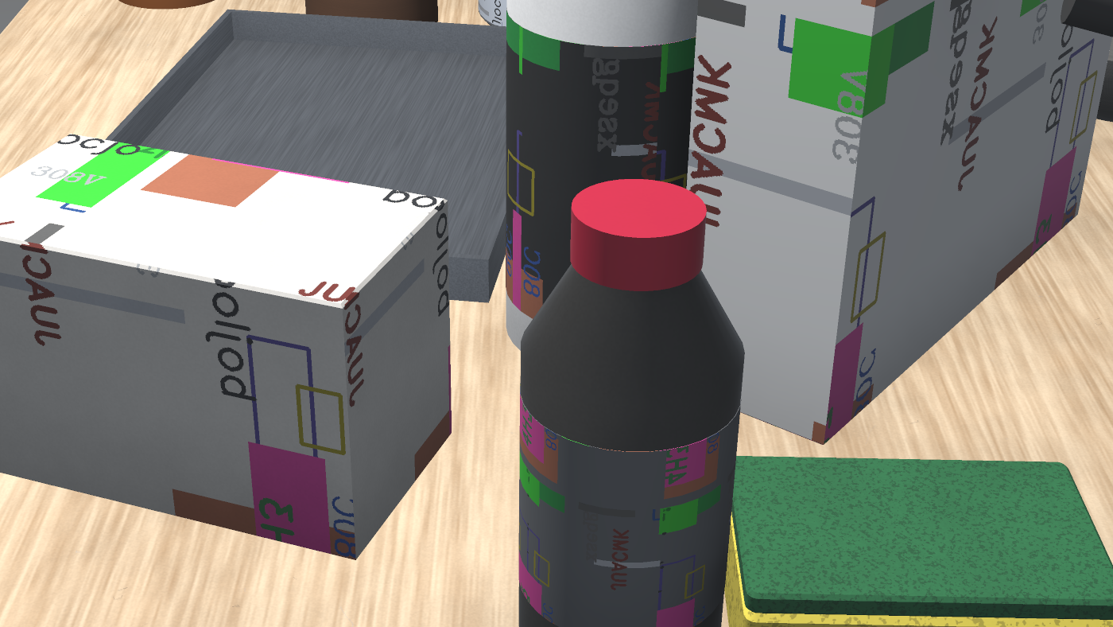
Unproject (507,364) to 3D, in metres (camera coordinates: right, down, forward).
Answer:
(-0.016, 0.017, 0.529)

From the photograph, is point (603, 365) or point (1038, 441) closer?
point (603, 365)

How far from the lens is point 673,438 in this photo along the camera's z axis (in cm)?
36.3

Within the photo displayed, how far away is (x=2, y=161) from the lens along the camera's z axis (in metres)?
0.66

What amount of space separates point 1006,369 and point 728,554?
0.16 meters

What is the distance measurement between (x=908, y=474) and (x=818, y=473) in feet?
0.08

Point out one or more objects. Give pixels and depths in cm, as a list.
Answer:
- box [222, 339]: 41.8 cm

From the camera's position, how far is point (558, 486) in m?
0.38

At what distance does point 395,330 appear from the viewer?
0.43m

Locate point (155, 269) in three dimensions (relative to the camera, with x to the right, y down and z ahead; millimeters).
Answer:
(-102, -11, 416)

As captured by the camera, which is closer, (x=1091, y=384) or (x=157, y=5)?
(x=1091, y=384)

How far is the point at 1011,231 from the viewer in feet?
1.88

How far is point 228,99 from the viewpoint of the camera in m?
0.71

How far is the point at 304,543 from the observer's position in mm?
442

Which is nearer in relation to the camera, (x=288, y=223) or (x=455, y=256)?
(x=288, y=223)

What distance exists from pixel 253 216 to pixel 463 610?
12.0 centimetres

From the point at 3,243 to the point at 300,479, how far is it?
0.10m

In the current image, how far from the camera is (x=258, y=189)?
1.498 ft
